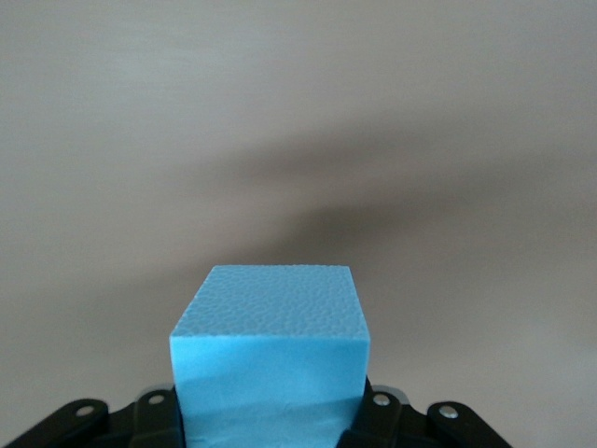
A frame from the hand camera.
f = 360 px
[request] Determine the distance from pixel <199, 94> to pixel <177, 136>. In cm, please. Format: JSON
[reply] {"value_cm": 3.6}
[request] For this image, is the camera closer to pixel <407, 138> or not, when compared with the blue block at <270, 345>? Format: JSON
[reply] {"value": false}
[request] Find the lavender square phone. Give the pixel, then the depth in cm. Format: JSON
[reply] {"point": null, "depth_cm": null}
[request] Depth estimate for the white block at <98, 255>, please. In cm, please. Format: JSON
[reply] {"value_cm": null}
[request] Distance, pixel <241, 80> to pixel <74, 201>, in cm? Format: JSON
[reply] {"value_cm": 16.3}
